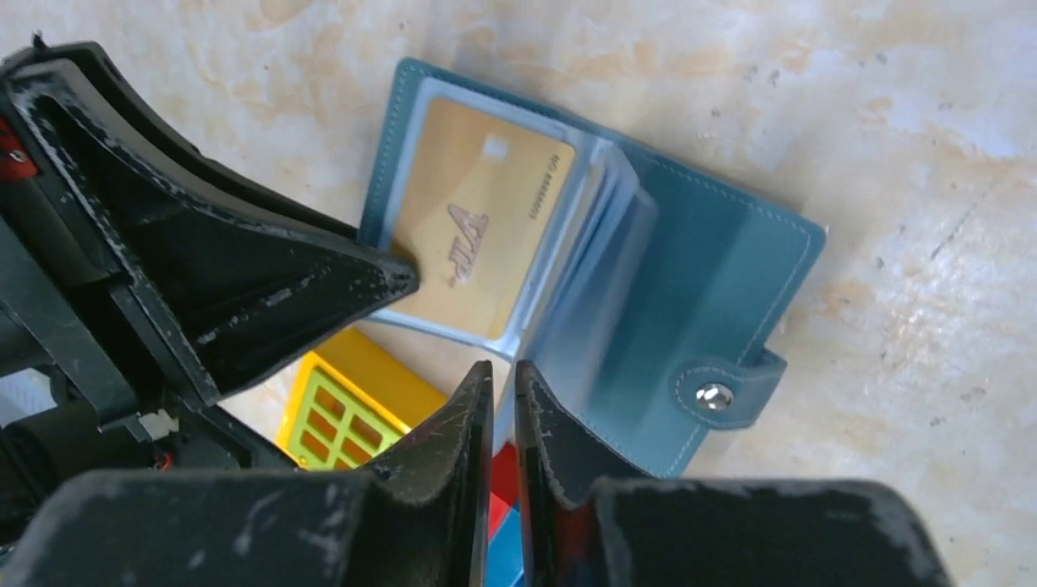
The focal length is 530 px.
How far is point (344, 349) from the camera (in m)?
0.25
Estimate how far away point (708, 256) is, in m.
0.18
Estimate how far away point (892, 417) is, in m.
0.17
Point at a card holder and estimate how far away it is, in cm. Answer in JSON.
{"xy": [733, 251], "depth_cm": 17.4}
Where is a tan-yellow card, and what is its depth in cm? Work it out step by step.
Location: (490, 168)
Opposite edges: (431, 321), (505, 120)
Apparent size = sqrt((505 - 431)**2 + (321 - 120)**2) = 214 px
Real size ~ 8.5 cm
Distance = focal length * real size / apparent size = 530 * 8.5 / 214 = 21.1 cm
